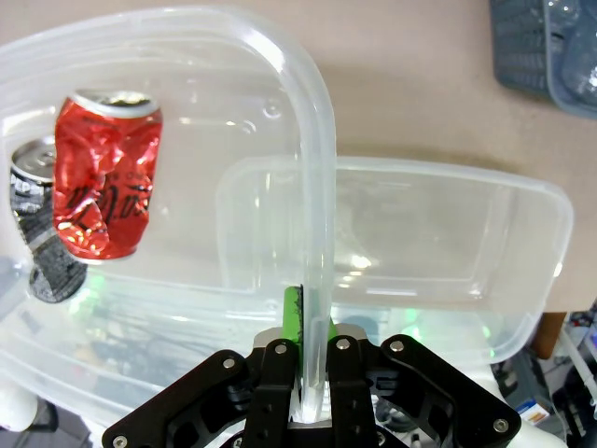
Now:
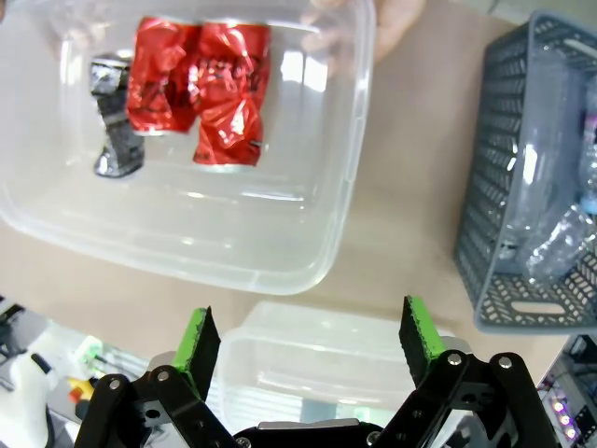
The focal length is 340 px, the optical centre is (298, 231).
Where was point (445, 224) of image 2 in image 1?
[477, 34]
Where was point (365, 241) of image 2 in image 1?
[389, 58]
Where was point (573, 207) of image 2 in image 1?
out of view
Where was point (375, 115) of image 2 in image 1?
out of view
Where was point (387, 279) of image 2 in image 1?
[424, 107]
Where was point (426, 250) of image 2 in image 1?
[463, 66]
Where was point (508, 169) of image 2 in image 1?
out of view
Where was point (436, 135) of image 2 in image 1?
out of view
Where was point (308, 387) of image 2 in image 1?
[343, 286]
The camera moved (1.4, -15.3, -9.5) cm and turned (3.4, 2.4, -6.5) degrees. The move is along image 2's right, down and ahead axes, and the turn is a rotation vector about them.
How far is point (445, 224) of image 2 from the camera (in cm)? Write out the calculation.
Same point in image 1: (477, 34)
Lens distortion: too large to triangulate
Estimated depth: about 38.3 cm
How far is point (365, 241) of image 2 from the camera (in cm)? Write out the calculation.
Same point in image 1: (389, 58)
Lens distortion: too large to triangulate
Estimated depth: about 40.4 cm
